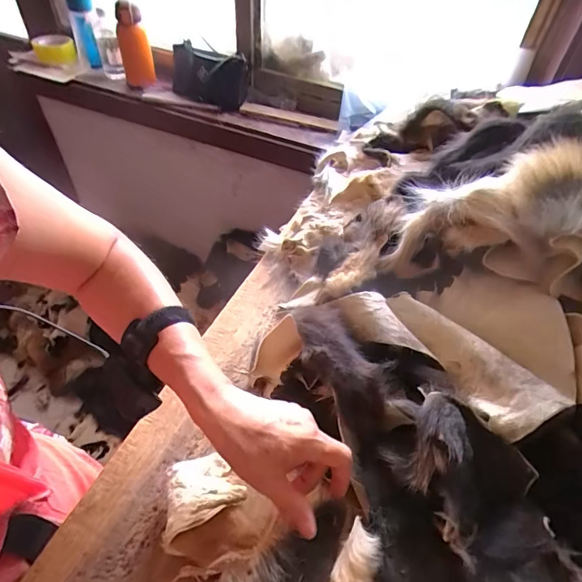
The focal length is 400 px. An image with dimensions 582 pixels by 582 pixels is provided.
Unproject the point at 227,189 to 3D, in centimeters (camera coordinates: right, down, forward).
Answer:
(-17.2, -27.7, 108.1)

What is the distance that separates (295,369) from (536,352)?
247 mm

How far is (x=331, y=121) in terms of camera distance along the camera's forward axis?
95.7cm

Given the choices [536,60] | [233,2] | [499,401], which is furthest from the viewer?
[233,2]

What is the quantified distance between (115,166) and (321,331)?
982 millimetres

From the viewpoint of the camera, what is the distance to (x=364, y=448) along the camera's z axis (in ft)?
1.263

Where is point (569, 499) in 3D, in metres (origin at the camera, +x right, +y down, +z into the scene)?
(0.220, 0.164, 0.314)

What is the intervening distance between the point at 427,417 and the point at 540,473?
10.9 centimetres

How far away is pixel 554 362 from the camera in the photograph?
377mm

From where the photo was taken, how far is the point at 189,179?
1.112 m

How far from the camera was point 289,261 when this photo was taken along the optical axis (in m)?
0.591

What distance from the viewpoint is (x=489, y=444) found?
1.155 ft

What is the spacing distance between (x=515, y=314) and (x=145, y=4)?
1143 millimetres

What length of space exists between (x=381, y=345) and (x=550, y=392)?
0.153 m

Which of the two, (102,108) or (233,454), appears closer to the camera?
(233,454)

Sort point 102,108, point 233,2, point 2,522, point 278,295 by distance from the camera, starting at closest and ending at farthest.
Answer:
point 2,522
point 278,295
point 233,2
point 102,108

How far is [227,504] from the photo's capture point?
0.368m

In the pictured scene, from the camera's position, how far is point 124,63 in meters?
1.041

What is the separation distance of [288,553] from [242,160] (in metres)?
0.883

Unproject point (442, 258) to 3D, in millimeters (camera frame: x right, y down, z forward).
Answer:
(178, -39, 465)

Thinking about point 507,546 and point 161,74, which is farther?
point 161,74

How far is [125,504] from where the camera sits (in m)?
0.382

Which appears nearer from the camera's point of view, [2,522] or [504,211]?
[2,522]
